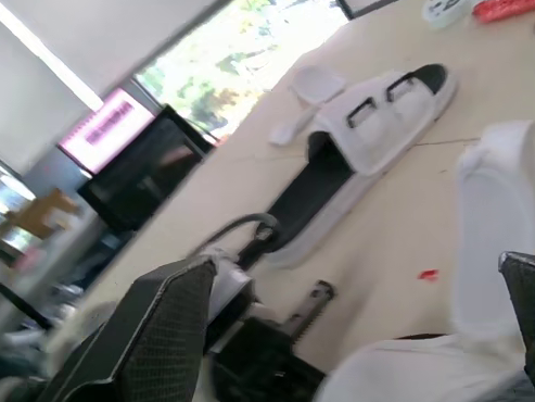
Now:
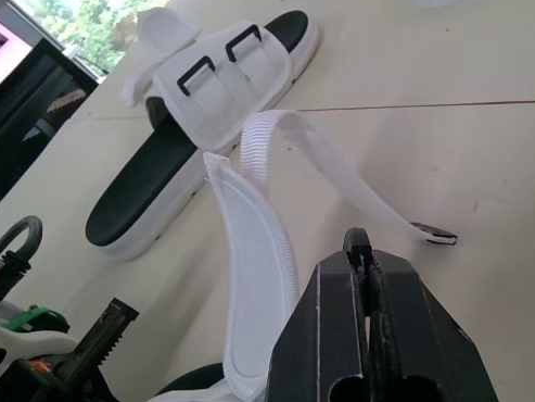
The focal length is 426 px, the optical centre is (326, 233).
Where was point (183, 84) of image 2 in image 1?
[350, 118]
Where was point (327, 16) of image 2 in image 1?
[460, 68]
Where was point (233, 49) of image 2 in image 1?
[391, 91]
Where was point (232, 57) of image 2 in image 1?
[389, 98]
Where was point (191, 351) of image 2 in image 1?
[371, 333]
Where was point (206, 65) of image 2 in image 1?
[369, 104]
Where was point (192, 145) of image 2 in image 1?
[350, 170]
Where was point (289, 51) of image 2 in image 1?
[433, 95]
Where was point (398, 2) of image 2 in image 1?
[532, 53]
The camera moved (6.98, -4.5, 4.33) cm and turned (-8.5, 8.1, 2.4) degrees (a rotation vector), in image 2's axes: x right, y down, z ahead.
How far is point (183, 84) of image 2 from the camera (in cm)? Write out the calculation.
Match in image 1: (350, 118)
Lens distortion: small
Without the rotation = (350, 118) rotated by (8.5, -8.1, -2.4) degrees = (283, 47)
Shift in x = 283 - 183 = 100 px
Pixels from centre = 283 - 326 = -43 px
Depth = (focal length * move right - pixels from centre * move ahead) / shift = (426 * 6.98 - (-43) * 4.33) / 100 = (2973.48 - (-186.19)) / 100 = 3159.67 / 100 = 31.6 cm
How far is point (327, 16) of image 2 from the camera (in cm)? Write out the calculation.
Match in image 1: (460, 68)
Lens distortion: small
Without the rotation = (460, 68) rotated by (8.5, -8.1, -2.4) degrees = (395, -7)
Shift in x = 395 - 327 = 68 px
Pixels from centre = 395 - 326 = 69 px
Depth = (focal length * move right - pixels from centre * move ahead) / shift = (426 * 6.98 - 69 * 4.33) / 68 = (2973.48 - 298.77) / 68 = 2674.71 / 68 = 39.3 cm
